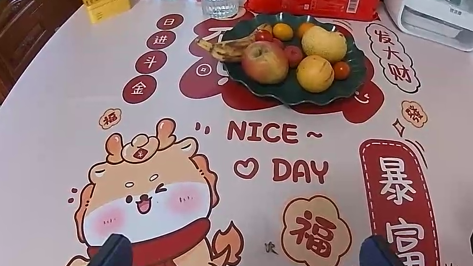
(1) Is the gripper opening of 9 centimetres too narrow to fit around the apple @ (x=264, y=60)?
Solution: No
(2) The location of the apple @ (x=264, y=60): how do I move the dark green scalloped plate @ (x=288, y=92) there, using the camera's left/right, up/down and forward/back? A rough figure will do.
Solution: 4 centimetres to the left, 4 centimetres up and 3 centimetres back
